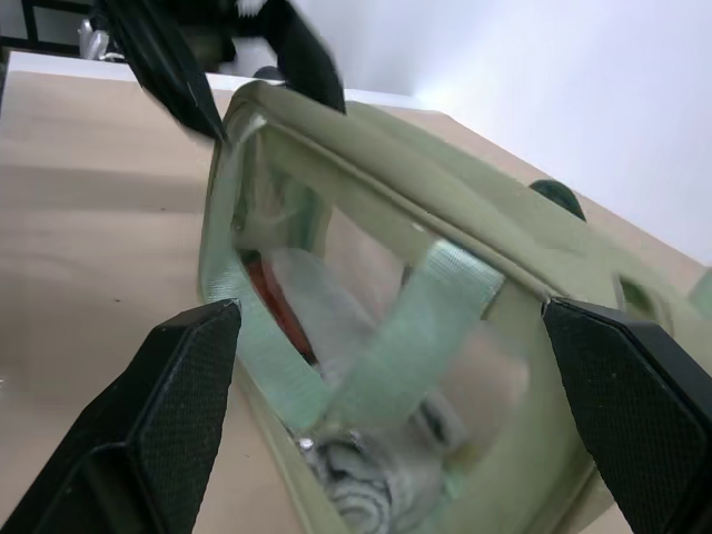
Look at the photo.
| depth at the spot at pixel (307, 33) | 8 inches |
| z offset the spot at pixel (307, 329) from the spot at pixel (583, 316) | 5 inches |
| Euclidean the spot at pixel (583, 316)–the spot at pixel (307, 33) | 7 inches |
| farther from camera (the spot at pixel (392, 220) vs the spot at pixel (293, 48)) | The spot at pixel (293, 48) |
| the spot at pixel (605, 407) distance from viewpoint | 3 inches |
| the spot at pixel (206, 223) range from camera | 9 inches |
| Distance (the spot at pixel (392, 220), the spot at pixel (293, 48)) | 5 inches |
